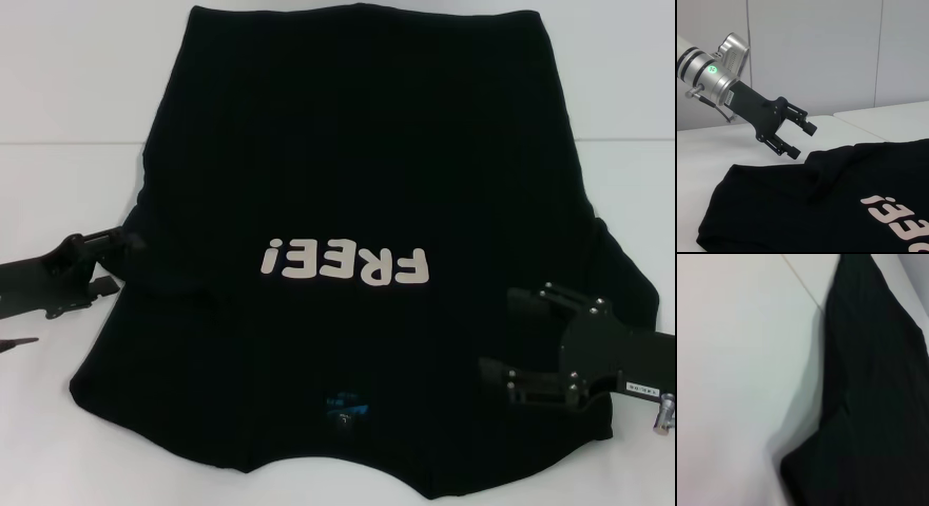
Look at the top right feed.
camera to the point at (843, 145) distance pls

65.7 cm

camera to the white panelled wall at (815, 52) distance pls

89.3 cm

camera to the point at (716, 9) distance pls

76.4 cm

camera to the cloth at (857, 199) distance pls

43.4 cm

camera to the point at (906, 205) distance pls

42.4 cm

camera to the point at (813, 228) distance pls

37.2 cm

